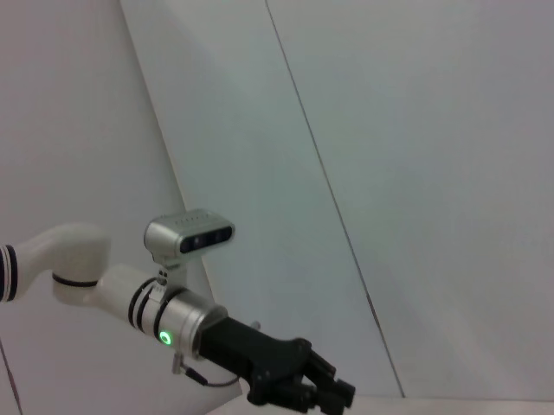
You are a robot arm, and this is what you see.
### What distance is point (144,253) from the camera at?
Point (144,253) lies at roughly 101.9 centimetres from the camera.

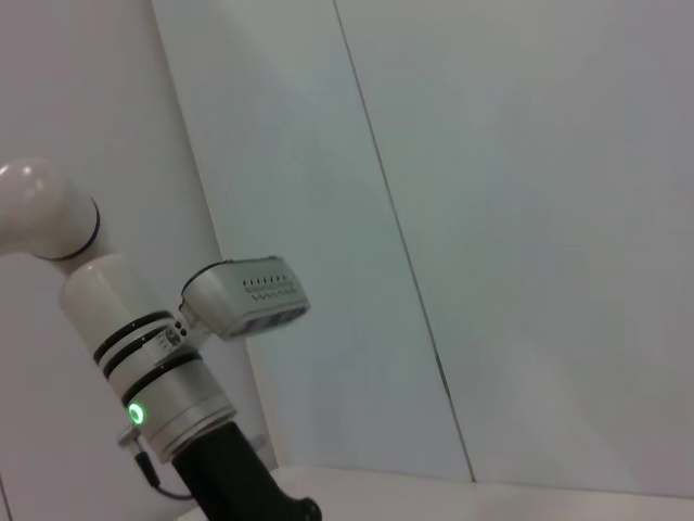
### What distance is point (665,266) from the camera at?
Point (665,266) lies at roughly 55.9 centimetres from the camera.

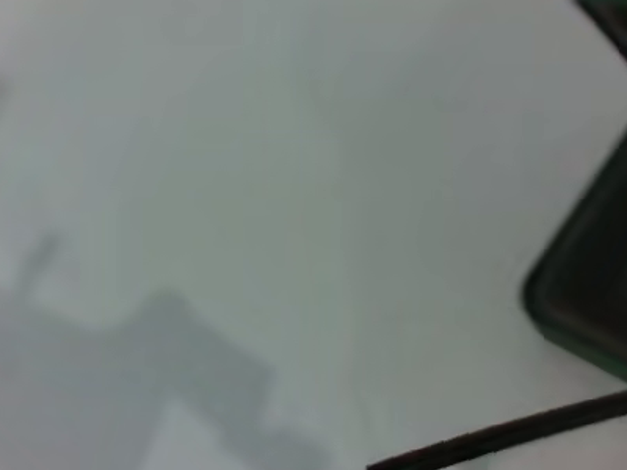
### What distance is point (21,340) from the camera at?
Point (21,340) lies at roughly 27.9 centimetres from the camera.

